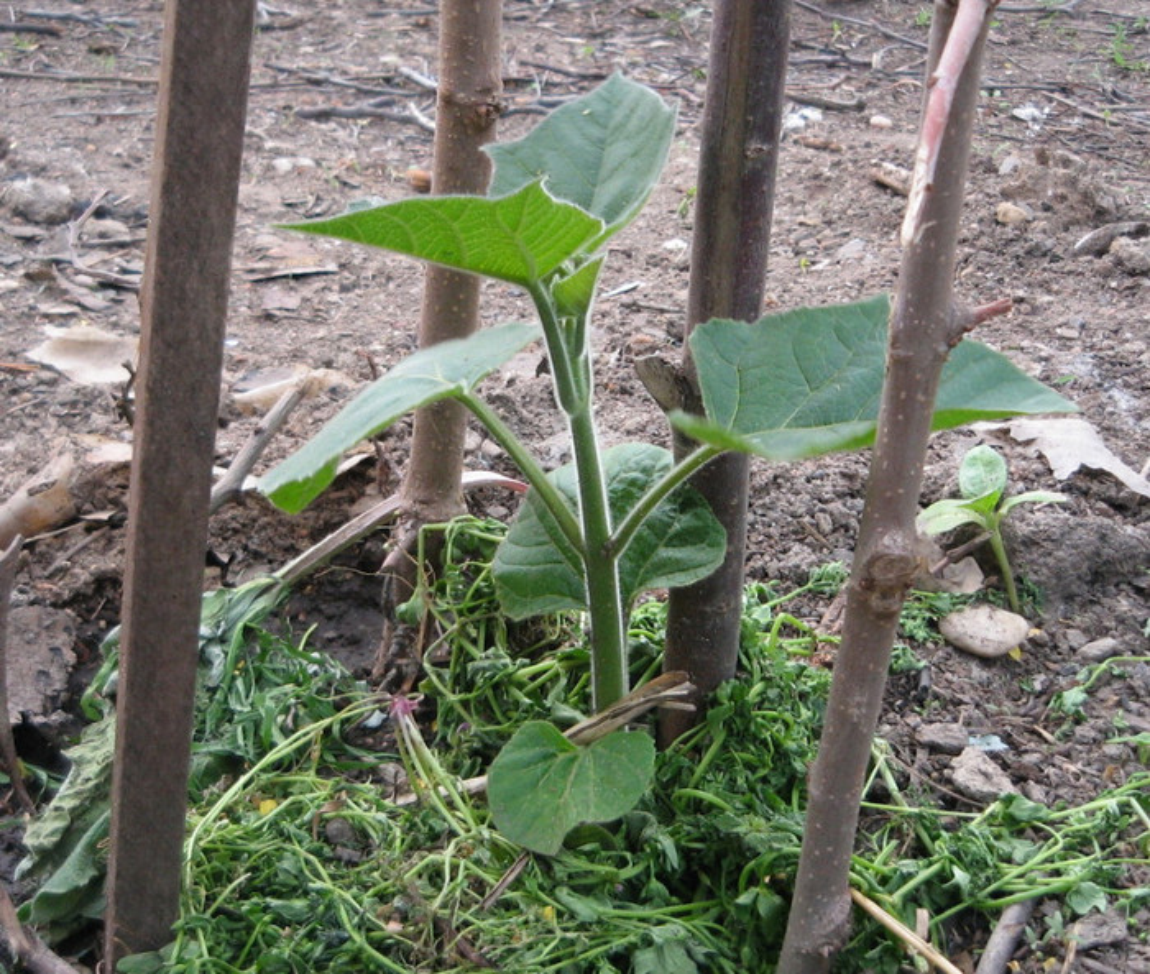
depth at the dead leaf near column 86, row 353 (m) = 1.4
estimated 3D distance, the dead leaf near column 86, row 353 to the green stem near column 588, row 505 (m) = 0.7
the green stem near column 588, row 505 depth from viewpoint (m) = 0.9
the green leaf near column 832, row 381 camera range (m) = 0.8
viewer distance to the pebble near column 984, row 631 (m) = 1.1
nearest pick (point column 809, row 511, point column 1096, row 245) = point column 809, row 511
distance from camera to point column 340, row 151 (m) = 1.9
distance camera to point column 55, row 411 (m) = 1.3
